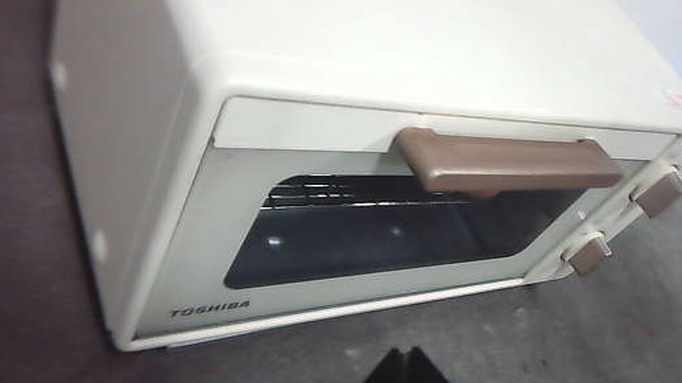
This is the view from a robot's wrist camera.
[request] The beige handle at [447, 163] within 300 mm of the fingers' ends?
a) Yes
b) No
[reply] a
